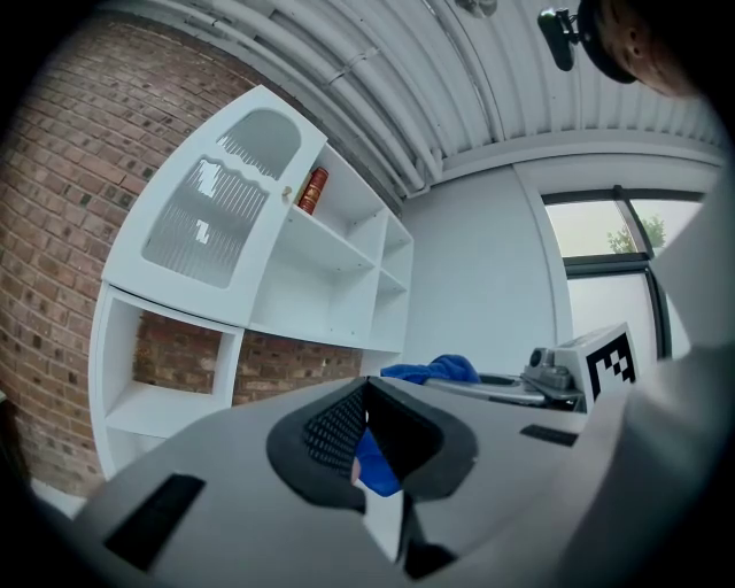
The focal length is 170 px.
Say which is nearer to the lens: the spot at x=493, y=371 or the spot at x=256, y=311.
Answer:
the spot at x=256, y=311
Looking at this photo, what's the depth of the spot at x=214, y=372?
Answer:
44.9 cm
What depth does the camera see the spot at x=397, y=303 at?
Answer:
90.4 cm
Which sits further from the lens, the spot at x=371, y=292 or the spot at x=480, y=162?
Answer:
the spot at x=480, y=162
From the camera's point of view, is the spot at x=479, y=258 more than 50 cm away? Yes or no?
Answer:
yes
I need the actual distance from the spot at x=371, y=292 to the spot at x=480, y=162, not the on-screen one.
Answer:
140.5 cm
